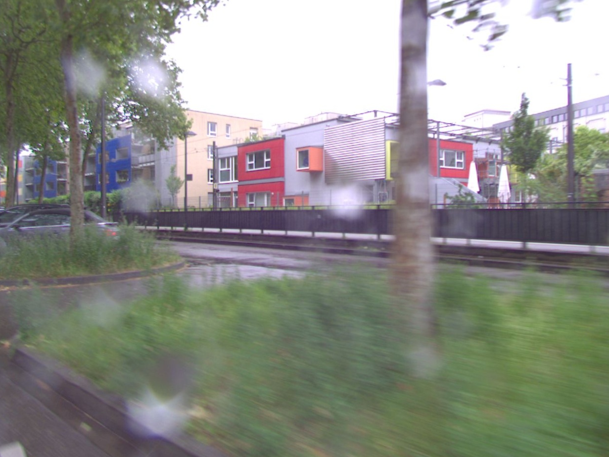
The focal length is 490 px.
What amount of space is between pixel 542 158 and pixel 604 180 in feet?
12.8

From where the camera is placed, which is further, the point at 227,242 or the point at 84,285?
the point at 227,242

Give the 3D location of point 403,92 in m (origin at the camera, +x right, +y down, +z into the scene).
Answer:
(0.81, -1.08, 3.97)

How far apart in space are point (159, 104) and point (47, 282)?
26.2 m

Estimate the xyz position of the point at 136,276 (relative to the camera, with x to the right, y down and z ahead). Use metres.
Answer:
(-3.54, 0.98, 10.57)

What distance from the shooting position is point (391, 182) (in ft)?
124

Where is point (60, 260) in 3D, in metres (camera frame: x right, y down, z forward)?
(-5.03, 0.63, 10.31)

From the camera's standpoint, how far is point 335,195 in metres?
35.7

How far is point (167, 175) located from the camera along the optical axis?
55035 millimetres

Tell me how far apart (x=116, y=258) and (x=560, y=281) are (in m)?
9.35

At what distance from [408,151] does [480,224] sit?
31.7 meters

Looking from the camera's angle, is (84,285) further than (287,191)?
No

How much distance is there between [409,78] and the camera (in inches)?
155

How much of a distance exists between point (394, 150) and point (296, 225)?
2343cm

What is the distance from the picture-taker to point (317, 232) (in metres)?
16.3

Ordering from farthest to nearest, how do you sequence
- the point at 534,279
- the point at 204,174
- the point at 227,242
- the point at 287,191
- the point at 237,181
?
the point at 204,174 → the point at 237,181 → the point at 287,191 → the point at 227,242 → the point at 534,279

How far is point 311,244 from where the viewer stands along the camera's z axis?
53.2ft

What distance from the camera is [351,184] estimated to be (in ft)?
119

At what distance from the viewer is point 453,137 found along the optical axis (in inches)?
1707

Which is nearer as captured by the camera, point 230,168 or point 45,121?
point 45,121

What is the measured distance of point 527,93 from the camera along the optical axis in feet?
71.6

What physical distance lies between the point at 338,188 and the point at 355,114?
17.5 feet

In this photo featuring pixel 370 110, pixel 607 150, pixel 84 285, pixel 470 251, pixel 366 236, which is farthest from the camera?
pixel 370 110
